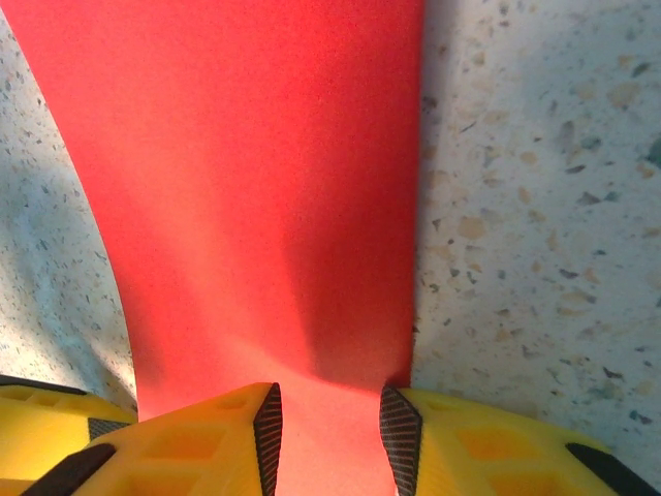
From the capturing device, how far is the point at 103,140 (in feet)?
0.383

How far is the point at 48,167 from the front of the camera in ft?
0.452

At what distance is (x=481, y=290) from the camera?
72mm

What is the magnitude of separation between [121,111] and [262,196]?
0.051m

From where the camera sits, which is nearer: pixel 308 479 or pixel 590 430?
pixel 590 430

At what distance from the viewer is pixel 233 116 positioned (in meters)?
0.089

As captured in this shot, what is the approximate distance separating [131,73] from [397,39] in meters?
0.071

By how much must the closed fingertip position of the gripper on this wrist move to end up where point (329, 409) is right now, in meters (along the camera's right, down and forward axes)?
(-0.002, 0.006, 0.010)

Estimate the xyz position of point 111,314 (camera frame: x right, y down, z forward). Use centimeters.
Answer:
(-8.1, 2.3, 14.7)

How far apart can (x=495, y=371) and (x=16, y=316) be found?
0.227 m

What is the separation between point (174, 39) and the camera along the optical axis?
0.091 metres

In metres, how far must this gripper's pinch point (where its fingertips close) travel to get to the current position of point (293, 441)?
0.033

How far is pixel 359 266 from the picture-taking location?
0.277 ft

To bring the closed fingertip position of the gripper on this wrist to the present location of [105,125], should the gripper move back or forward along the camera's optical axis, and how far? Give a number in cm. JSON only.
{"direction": "forward", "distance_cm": 2.1}

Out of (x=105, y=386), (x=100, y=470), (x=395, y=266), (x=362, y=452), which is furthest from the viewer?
(x=105, y=386)

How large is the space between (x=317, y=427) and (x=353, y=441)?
11 millimetres

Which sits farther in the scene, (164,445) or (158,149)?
(158,149)

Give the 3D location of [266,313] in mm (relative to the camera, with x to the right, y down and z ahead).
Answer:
(-17, 16, 104)

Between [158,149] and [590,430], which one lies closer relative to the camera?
[590,430]

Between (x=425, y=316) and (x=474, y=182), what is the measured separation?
0.092 feet

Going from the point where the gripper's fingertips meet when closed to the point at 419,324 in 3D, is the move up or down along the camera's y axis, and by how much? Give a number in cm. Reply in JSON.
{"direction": "up", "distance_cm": 2.0}

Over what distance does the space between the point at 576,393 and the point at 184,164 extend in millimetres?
98

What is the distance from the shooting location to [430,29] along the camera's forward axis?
0.063 metres

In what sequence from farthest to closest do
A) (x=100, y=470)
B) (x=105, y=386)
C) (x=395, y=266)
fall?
1. (x=105, y=386)
2. (x=395, y=266)
3. (x=100, y=470)

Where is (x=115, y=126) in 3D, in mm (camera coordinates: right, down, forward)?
(-61, -35, 112)

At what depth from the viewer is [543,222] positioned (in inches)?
2.49

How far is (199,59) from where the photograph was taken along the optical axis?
89 mm
